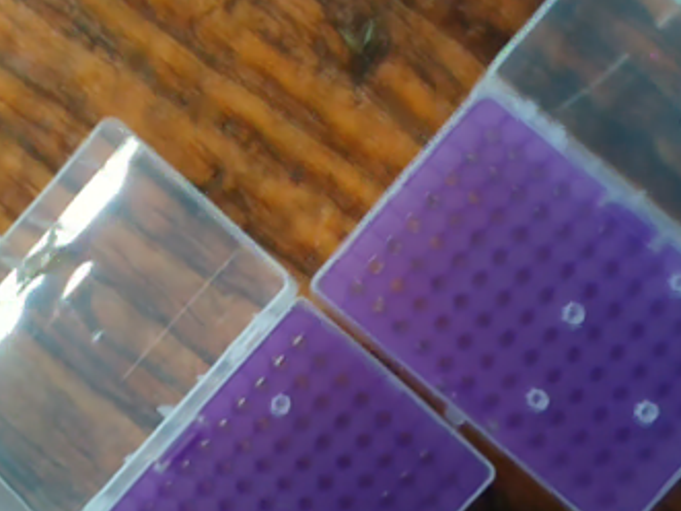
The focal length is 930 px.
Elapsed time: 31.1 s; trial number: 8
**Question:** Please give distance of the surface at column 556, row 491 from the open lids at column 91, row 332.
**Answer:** 16.6 cm

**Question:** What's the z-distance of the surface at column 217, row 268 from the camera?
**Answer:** 32.8 cm

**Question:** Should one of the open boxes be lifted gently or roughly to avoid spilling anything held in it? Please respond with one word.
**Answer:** Gently

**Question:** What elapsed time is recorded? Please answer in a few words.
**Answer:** 31.1 seconds

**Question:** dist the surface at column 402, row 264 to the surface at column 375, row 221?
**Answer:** 1.6 cm

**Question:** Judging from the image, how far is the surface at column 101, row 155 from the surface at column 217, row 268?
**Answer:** 5.7 cm

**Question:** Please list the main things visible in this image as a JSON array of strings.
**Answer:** ["purple perforated racks", "clear hinged lids", "wood-grain surface"]

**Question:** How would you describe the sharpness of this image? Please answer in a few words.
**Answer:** Somewhat soft and blurry

